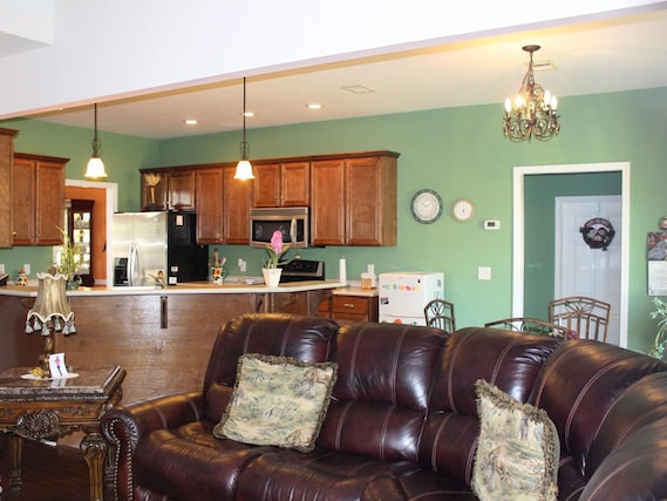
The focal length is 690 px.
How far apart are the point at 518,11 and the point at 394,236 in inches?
172

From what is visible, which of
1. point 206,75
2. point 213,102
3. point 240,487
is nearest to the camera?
point 240,487

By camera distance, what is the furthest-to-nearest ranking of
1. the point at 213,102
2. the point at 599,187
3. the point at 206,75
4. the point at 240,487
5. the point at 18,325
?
the point at 599,187 > the point at 213,102 > the point at 18,325 > the point at 206,75 > the point at 240,487

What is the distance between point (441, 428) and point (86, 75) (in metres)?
3.16

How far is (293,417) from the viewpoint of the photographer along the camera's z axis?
10.6 ft

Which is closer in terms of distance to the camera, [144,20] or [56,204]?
[144,20]

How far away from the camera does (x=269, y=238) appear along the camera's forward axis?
7.70 meters

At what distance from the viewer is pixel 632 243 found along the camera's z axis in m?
6.03

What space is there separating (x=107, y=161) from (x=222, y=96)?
2.65 m

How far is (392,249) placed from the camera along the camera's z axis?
23.8 ft

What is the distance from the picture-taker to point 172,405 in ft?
11.5

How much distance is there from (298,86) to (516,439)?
4142mm

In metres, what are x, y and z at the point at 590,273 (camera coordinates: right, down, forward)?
(2.89, 0.26, 7.83)

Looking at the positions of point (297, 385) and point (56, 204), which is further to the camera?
point (56, 204)

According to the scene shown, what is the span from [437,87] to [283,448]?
3759 millimetres

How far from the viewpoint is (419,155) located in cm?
706

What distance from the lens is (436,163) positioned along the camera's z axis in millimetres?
6957

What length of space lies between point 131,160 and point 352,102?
3.36m

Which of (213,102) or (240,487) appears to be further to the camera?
(213,102)

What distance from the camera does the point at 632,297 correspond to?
19.8 ft

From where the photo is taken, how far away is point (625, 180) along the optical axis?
6063 mm

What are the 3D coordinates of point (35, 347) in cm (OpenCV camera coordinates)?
(-208, 68, 477)

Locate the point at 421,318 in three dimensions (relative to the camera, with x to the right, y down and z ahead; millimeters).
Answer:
(828, 641, 6523)
